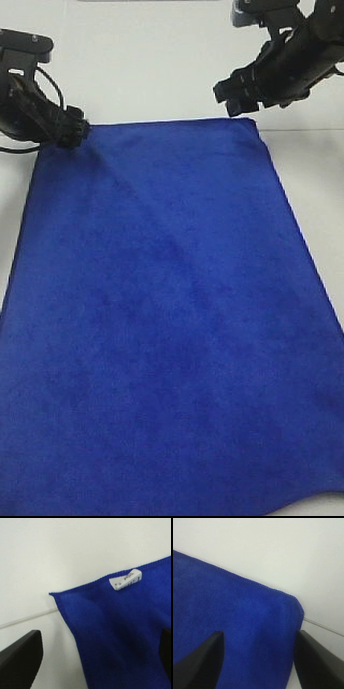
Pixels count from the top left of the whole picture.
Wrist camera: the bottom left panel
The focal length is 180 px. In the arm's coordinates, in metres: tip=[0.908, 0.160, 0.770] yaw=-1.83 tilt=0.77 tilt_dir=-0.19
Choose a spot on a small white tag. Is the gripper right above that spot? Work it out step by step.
Small white tag: at (125, 579)
Spot straight below the gripper: (102, 648)
Gap right in the picture ~ 0.024 m
Gap up in the picture ~ 0.066 m
Picture right, in the arm's axes = (cos(yaw), sin(yaw)) = (cos(-1.83), sin(-1.83)) = (-0.256, -0.967)
Picture up, in the arm's axes = (-sin(yaw), cos(yaw)) = (0.967, -0.256)
Move = gap right * picture right + gap up * picture up = 0.024 * (-0.256, -0.967) + 0.066 * (0.967, -0.256) = (0.058, -0.040) m
Goal = tip + move = (0.908, 0.160) + (0.058, -0.040) = (0.966, 0.120) m
Distance to move = sqrt(0.058**2 + (-0.040)**2) = 0.070 m
Lined up (within 0.02 m)? 0.070 >= 0.02, so no
